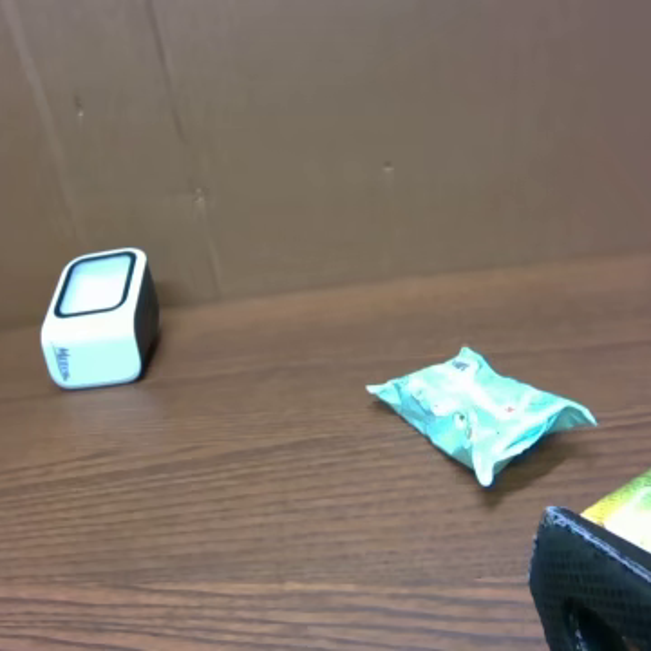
The teal packet at (485, 415) lies roughly 0.293 metres from the fingertips.
